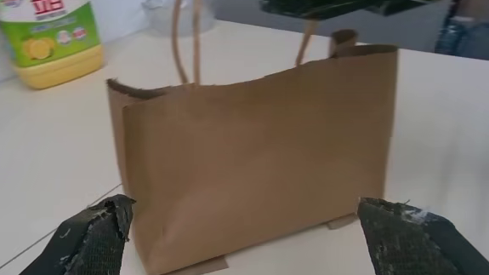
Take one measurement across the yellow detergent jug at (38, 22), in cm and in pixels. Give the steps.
Real span ≈ 13.5 cm
Edge pixels: (3, 32), (92, 9)
Span in the image = √((92 - 3)² + (32 - 9)²) = 92 px
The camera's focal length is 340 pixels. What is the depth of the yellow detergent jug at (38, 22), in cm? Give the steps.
Distance = focal length · real span / span in the image = 340 · 13.5 / 92 = 49.9 cm
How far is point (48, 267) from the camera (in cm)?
6.4
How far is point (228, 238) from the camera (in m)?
0.241
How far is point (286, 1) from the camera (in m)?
0.157
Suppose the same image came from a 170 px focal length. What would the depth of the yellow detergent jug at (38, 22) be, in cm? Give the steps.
Distance = focal length · real span / span in the image = 170 · 13.5 / 92 = 24.9 cm
